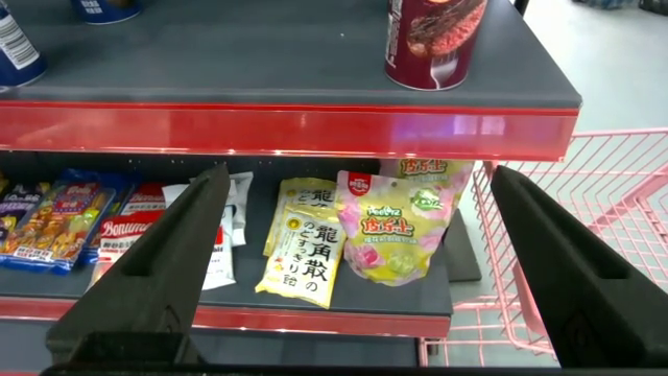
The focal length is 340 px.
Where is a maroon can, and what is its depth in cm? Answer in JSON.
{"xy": [432, 27], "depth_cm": 22.3}
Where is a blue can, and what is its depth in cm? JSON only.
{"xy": [22, 59], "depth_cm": 27.2}
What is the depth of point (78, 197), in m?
0.701
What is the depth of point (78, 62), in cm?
30.2
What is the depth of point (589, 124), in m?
1.705
